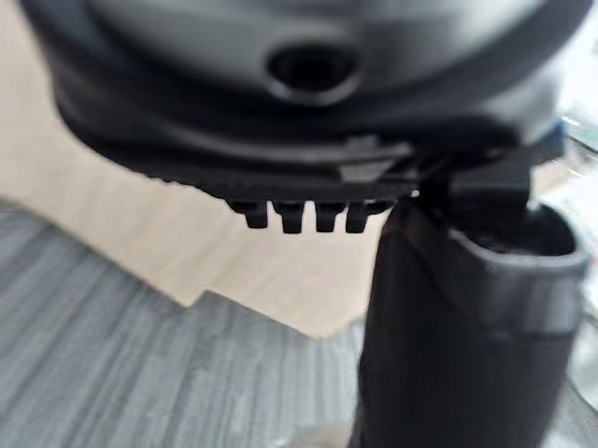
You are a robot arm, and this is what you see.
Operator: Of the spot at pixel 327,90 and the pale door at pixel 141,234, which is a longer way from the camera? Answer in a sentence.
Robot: I think the pale door at pixel 141,234.
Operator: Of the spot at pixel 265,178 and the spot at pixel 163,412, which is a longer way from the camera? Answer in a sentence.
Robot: I think the spot at pixel 163,412.
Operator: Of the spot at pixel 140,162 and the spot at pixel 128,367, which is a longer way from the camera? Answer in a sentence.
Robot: I think the spot at pixel 128,367.
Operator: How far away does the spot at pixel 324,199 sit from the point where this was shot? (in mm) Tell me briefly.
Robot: Roughly 71mm from the viewpoint.
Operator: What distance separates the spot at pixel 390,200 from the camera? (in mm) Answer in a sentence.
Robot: That's 68mm.
